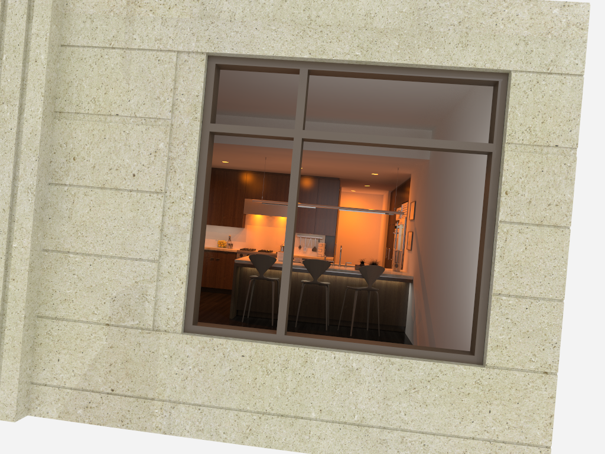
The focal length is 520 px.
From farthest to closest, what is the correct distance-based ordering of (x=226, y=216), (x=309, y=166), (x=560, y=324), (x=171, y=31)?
1. (x=226, y=216)
2. (x=309, y=166)
3. (x=171, y=31)
4. (x=560, y=324)

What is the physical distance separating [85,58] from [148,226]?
1.44 m

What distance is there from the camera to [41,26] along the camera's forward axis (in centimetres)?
407

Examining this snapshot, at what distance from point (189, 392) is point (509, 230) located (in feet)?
8.90

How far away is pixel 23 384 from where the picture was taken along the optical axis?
13.5 feet

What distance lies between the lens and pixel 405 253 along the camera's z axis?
8942 mm

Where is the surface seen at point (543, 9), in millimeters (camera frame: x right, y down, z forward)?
(1767, -1598, 3845)

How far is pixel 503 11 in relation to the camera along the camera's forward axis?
3868 mm

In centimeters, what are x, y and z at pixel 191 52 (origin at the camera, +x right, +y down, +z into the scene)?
(-87, -137, 411)

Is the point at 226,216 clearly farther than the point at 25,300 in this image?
Yes

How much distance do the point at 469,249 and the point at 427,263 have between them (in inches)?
82.9

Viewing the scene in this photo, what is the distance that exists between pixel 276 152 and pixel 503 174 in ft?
14.8

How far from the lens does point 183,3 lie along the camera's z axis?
13.4 ft

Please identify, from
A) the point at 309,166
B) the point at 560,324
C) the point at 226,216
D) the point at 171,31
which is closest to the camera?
the point at 560,324

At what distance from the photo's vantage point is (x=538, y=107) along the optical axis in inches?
151

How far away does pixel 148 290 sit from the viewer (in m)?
4.10

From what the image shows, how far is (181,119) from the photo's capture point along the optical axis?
4113 mm

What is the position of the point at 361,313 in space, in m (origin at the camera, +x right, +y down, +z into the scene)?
(0.93, 1.35, 8.18)

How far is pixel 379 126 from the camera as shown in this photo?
7.35 metres

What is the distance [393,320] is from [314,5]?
5.38 meters

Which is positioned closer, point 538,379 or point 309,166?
point 538,379

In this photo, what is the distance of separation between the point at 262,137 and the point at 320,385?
78.2 inches

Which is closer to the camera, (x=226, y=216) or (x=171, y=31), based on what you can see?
(x=171, y=31)
